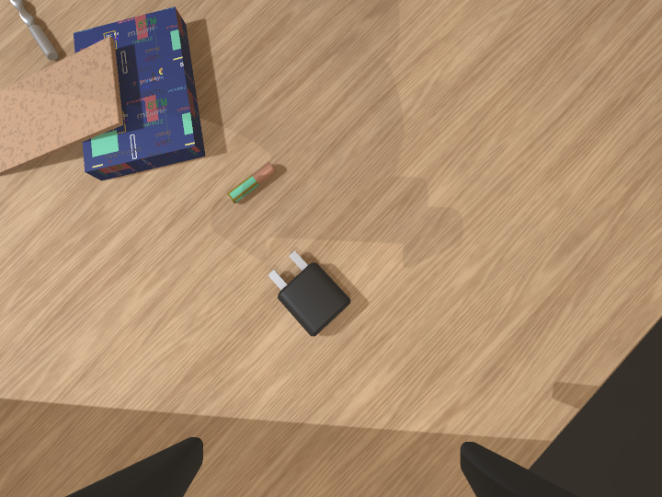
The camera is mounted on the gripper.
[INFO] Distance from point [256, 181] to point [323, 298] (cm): 11 centimeters
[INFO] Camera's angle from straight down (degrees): 11°
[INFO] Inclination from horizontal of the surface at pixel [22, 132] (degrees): 12°
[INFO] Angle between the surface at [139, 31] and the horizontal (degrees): 0°
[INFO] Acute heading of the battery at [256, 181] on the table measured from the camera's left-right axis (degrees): 38°
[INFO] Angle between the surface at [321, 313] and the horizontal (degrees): 0°
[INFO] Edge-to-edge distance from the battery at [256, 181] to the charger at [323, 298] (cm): 6 centimeters
